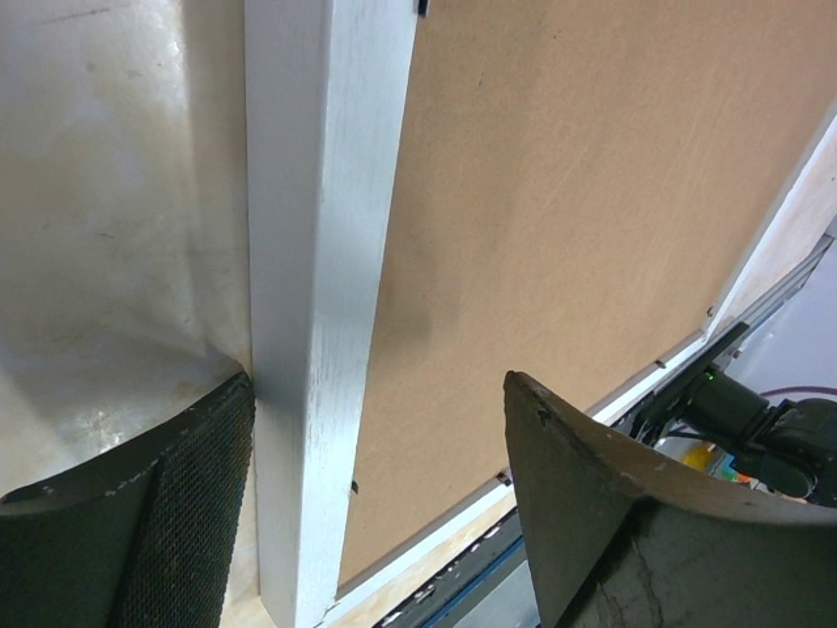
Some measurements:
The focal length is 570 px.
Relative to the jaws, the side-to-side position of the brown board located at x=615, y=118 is 3 inches to the right.
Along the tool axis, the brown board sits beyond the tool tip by 4 inches.
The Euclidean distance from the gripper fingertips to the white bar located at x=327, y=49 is 3 inches.
